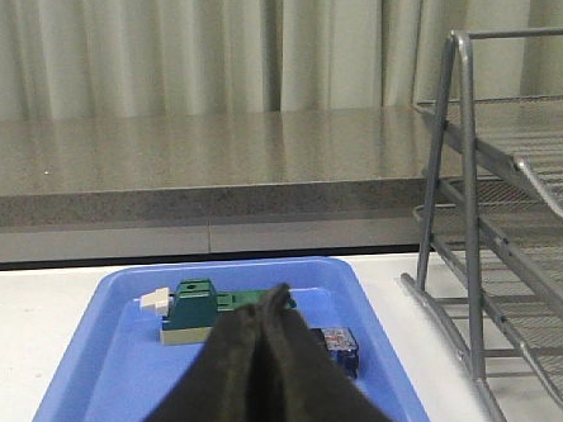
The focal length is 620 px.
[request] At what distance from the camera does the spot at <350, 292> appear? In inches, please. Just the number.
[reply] 23.6
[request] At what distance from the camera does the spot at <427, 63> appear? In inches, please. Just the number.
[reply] 50.9
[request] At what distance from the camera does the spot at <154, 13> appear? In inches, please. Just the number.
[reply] 49.8
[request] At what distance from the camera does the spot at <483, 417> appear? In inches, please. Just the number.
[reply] 18.1
